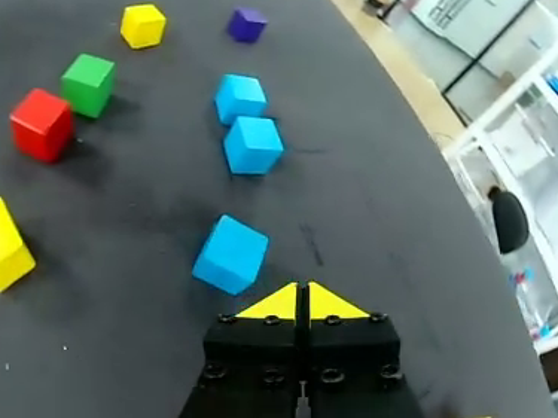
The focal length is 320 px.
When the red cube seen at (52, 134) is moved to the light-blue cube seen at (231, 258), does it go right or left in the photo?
right
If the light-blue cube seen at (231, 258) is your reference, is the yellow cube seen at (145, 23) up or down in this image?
up
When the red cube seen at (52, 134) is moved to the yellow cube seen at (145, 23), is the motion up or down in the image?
up
